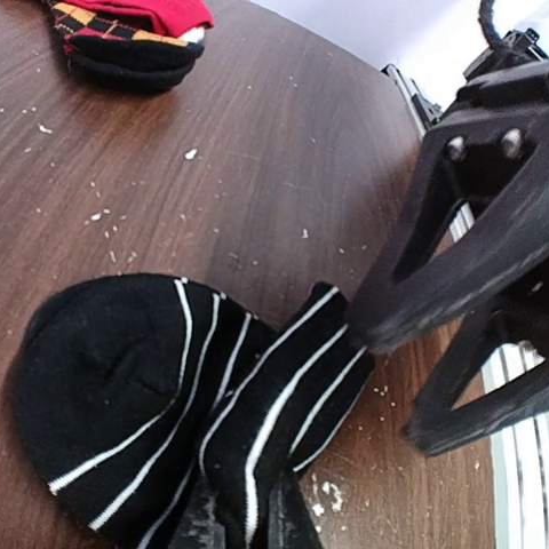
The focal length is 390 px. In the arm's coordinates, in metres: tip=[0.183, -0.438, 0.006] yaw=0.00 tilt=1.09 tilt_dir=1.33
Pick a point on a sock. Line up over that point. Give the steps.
Sock: at (121, 54)
Where the gripper would land: (246, 481)
Offset right in the picture: about -0.071 m
Offset up in the picture: about 0.168 m
Picture right, in the arm's axes = (cos(yaw), sin(yaw)) = (cos(0.00), sin(0.00)) = (1.000, 0.000)
Picture up, in the arm's axes = (-sin(yaw), cos(yaw)) = (0.000, 1.000)
Move = offset right * picture right + offset up * picture up = -0.071 * (1.000, 0.000) + 0.168 * (0.000, 1.000) = (-0.071, 0.168) m
Target = tip + move = (0.183, -0.438) + (-0.071, 0.168) = (0.112, -0.270) m
Distance to move = sqrt((-0.071)^2 + 0.168^2) = 0.182 m
Lined up before moving (within 0.02 m)? 0.182 >= 0.02, so no
